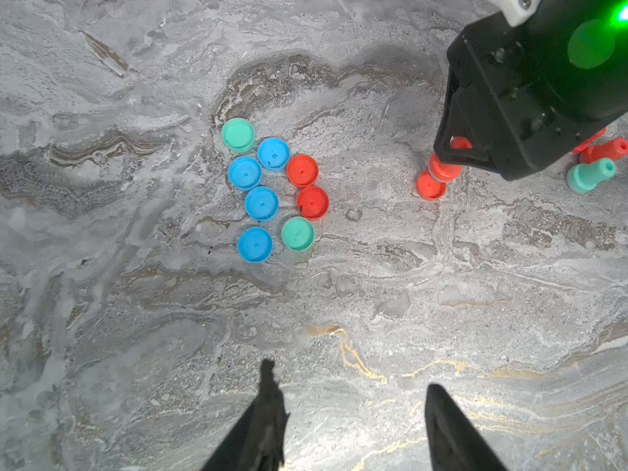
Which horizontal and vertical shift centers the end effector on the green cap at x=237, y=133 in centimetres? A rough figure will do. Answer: left by 10 and up by 4
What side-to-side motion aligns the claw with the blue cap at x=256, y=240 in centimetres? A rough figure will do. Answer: left by 8
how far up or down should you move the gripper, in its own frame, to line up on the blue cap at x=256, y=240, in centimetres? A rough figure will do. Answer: down by 3
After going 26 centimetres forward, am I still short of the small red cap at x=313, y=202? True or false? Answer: False
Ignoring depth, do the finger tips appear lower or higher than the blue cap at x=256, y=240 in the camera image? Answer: Lower
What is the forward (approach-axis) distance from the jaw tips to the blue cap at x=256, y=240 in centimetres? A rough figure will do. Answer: 15
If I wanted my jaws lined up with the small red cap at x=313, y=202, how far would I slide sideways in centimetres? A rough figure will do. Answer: left by 3
